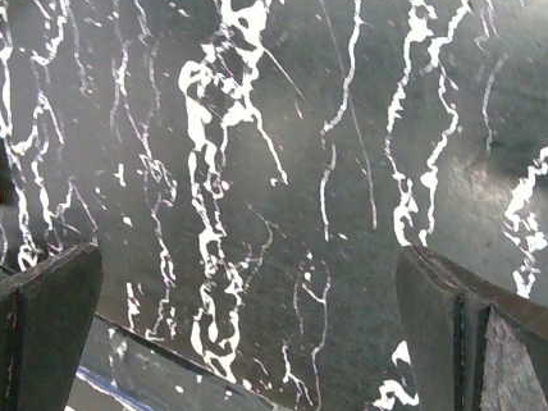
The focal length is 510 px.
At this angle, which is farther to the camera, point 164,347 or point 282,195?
point 164,347

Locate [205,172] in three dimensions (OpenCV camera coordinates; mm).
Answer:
(-42, -21, 310)

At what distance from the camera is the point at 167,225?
0.343 m

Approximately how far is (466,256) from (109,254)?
0.263 meters

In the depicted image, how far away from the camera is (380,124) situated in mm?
242

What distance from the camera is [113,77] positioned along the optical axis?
32.8 centimetres

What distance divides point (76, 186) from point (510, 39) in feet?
1.021

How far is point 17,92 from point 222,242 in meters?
0.212

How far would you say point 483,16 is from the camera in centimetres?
20.5

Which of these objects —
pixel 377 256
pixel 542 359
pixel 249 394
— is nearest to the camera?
pixel 542 359

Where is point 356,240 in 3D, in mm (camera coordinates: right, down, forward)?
(44, 18, 269)

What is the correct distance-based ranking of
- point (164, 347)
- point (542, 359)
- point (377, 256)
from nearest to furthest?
1. point (542, 359)
2. point (377, 256)
3. point (164, 347)

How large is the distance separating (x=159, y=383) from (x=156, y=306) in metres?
0.077

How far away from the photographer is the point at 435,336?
4.53 inches

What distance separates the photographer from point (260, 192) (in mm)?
293

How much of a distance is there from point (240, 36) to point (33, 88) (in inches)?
7.67

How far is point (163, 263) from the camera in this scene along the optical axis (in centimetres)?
35.7

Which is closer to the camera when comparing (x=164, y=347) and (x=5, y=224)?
(x=164, y=347)

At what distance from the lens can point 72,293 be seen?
0.125 m

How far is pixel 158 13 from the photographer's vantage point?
0.293 meters

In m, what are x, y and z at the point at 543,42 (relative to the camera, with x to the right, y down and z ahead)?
(0.107, -0.065, 0.197)

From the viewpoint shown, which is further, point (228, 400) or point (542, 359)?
point (228, 400)

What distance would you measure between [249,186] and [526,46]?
0.160m
